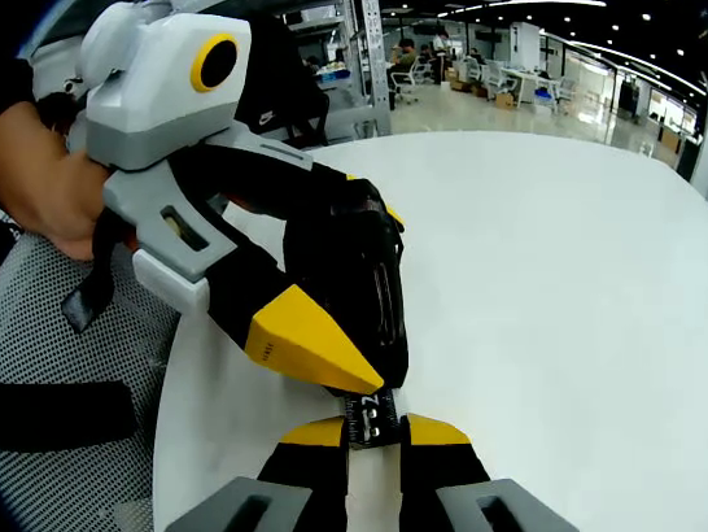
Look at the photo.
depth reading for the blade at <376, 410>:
108 mm.
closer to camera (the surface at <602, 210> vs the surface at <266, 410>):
The surface at <266, 410>.
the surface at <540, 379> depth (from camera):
116 mm.
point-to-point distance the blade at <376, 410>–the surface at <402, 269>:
112 mm.
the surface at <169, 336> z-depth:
196 mm.
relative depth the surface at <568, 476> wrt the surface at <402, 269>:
-126 mm.
